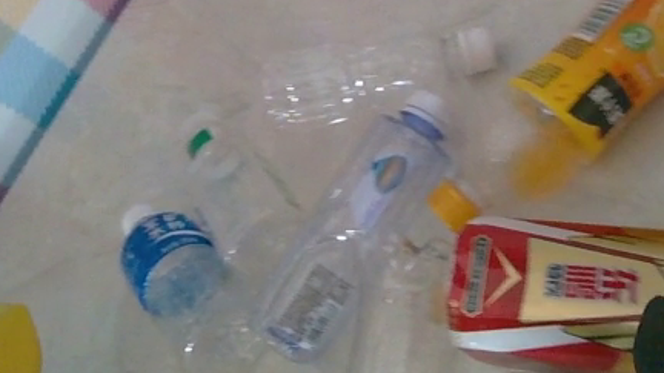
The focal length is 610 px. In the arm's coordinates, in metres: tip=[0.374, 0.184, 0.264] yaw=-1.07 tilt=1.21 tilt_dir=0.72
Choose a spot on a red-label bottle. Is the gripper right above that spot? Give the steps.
Red-label bottle: at (566, 281)
Where the gripper would land: below the image
Offset right in the image ≈ 0.009 m
Offset up in the image ≈ 0.073 m
Image right, in the arm's axes = (cos(yaw), sin(yaw)) = (cos(-1.07), sin(-1.07)) = (0.480, -0.877)
Image up, in the arm's axes = (-sin(yaw), cos(yaw)) = (0.877, 0.480)
Move = offset right * image right + offset up * image up = 0.009 * (0.480, -0.877) + 0.073 * (0.877, 0.480) = (0.068, 0.027) m
New position = tip + move = (0.374, 0.184) + (0.068, 0.027) = (0.442, 0.211) m
Distance to move = sqrt(0.068^2 + 0.027^2) = 0.073 m
Lined up (within 0.02 m)? 0.073 >= 0.02, so no
